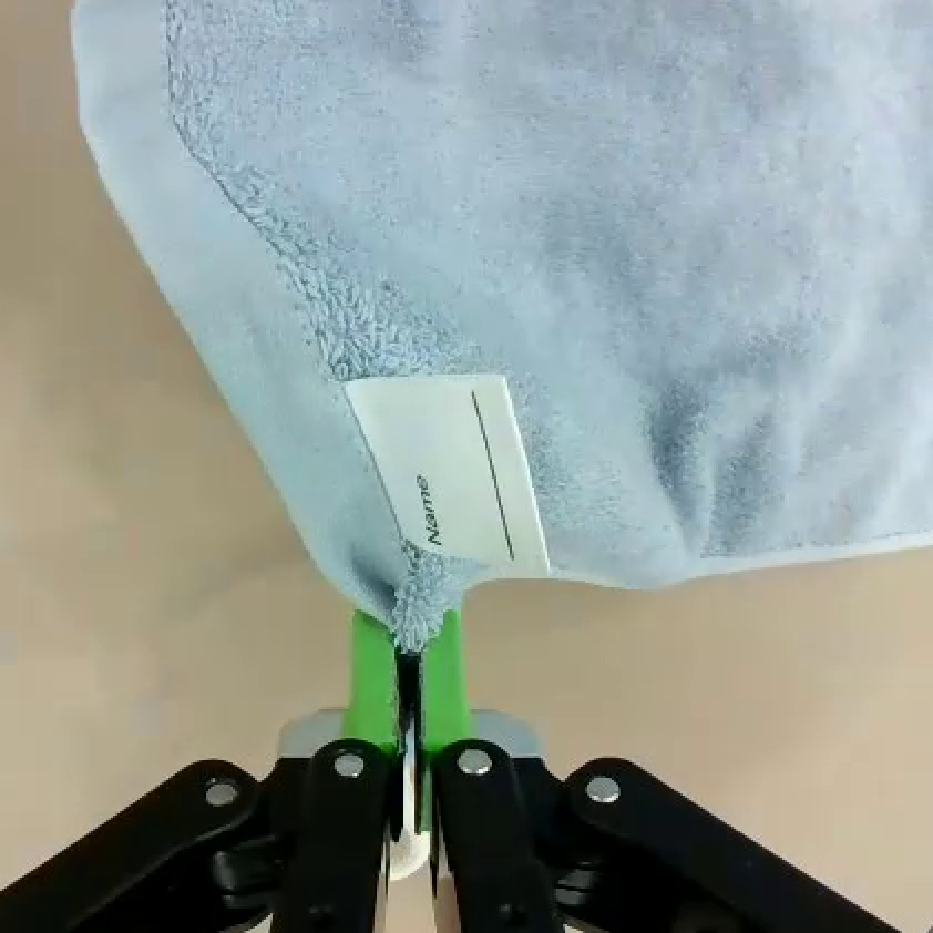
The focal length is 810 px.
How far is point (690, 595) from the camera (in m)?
0.26
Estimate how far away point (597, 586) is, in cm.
24.9
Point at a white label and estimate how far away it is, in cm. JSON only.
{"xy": [493, 517], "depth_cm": 14.3}
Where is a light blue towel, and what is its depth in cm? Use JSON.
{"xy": [719, 185], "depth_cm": 19.1}
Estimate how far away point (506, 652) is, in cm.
25.6
